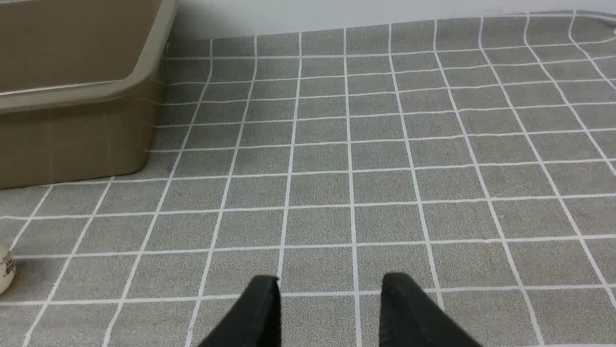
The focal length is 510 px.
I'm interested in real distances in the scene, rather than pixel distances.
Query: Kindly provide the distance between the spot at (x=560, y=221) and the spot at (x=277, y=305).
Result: 30.1 centimeters
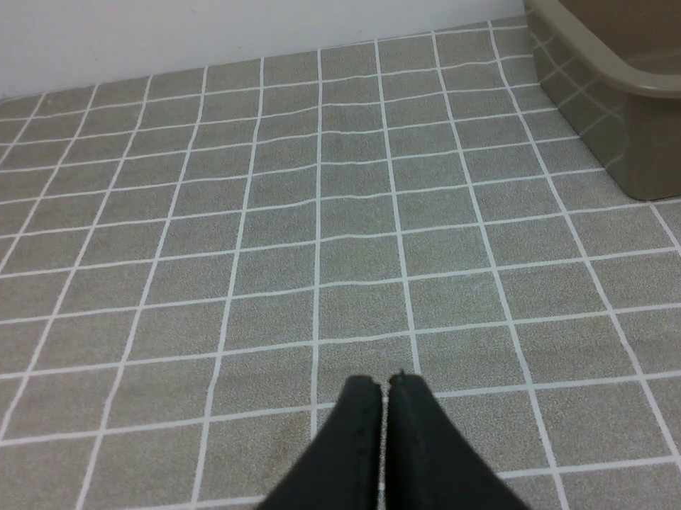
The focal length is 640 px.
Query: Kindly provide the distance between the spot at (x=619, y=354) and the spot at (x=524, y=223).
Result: 9.9 centimeters
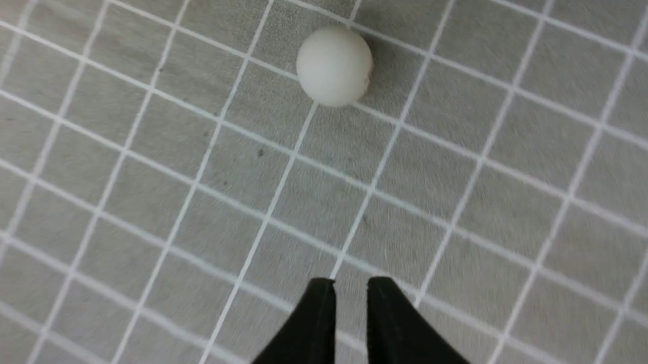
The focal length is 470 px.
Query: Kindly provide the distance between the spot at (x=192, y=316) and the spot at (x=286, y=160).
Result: 10.8 centimeters
